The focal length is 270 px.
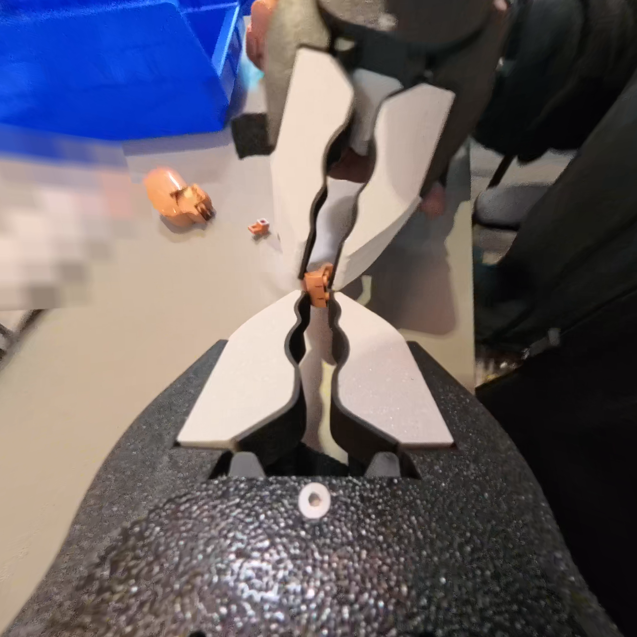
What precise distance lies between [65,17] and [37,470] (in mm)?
336

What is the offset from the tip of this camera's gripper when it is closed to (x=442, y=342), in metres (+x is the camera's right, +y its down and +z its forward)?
(0.081, 0.026, 0.030)

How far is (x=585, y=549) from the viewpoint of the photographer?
116mm

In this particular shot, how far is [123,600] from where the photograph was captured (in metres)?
0.038

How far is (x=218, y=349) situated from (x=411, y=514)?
0.070 meters

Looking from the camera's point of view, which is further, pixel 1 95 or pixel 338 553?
pixel 1 95

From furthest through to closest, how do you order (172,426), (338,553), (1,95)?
(1,95)
(172,426)
(338,553)

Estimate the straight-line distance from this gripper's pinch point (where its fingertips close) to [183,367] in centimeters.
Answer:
10.3

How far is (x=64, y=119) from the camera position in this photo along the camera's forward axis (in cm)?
28.7

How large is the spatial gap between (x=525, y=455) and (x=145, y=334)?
0.244 meters

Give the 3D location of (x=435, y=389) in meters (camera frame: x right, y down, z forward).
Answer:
(0.033, 0.020, 0.076)

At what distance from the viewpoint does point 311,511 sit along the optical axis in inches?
1.93

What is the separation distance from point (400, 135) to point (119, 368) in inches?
8.26

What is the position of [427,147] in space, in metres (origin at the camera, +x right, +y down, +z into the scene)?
(0.046, -0.071, 0.111)

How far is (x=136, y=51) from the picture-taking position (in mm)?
236

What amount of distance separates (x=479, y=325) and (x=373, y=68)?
0.575 feet

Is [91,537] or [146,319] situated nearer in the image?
[91,537]

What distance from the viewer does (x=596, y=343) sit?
11.7cm

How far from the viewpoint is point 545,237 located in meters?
0.172

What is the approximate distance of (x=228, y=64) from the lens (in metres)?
0.285

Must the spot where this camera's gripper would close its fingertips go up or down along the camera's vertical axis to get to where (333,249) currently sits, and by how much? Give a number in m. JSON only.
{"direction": "up", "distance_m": 0.044}

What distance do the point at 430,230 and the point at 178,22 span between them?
0.879 ft

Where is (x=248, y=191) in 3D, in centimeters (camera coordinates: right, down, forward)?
(-6.6, -12.0, 25.4)

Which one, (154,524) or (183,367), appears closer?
(154,524)

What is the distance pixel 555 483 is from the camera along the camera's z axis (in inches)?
5.00

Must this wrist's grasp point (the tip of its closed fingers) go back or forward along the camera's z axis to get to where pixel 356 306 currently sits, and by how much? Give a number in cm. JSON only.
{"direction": "back", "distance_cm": 2.9}

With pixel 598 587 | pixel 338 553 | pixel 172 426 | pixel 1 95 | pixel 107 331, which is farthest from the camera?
pixel 1 95
